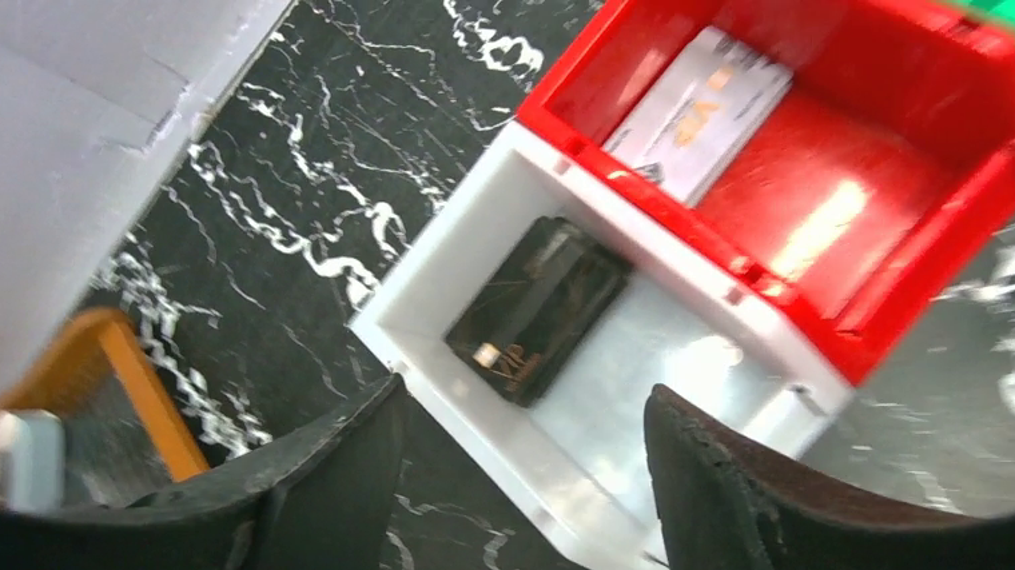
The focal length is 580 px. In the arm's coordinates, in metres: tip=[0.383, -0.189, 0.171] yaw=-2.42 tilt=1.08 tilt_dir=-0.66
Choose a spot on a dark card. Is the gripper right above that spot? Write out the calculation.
Dark card: pixel (554, 286)
Spot straight below the gripper: (625, 411)
Error right in the picture ≈ -0.032 m
Error up in the picture ≈ 0.064 m
Picture right, in the arm's axes = (cos(yaw), sin(yaw)) = (cos(-2.42), sin(-2.42)) = (-0.751, -0.661)
Picture up, in the arm's axes = (-sin(yaw), cos(yaw)) = (0.661, -0.751)
Move = error right · picture right + error up · picture up = -0.032 · (-0.751, -0.661) + 0.064 · (0.661, -0.751) = (0.066, -0.027) m
Goal = tip + move = (0.383, -0.189) + (0.066, -0.027) = (0.449, -0.216) m
Length of the move = √(0.066² + (-0.027)²) = 0.071 m
Lined up (within 0.02 m)? 0.071 ≥ 0.02, so no
